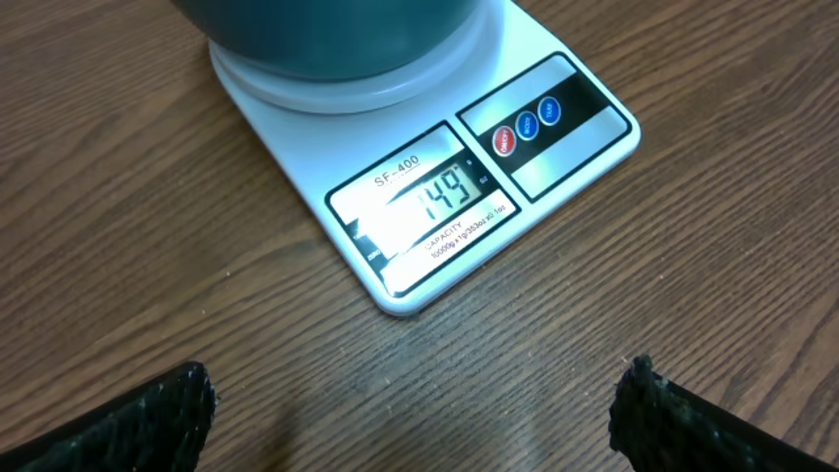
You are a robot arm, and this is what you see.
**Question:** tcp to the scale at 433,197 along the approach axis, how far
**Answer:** In the pointing direction, the distance still to close between the jaws and the scale at 433,197 is 10.4 centimeters.

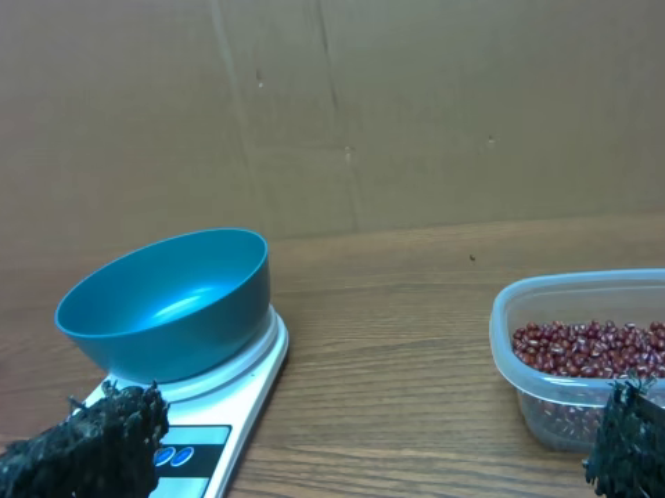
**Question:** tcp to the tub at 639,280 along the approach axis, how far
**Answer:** In the pointing direction, the distance still to close between the jaws and the tub at 639,280 is 21.1 centimeters.

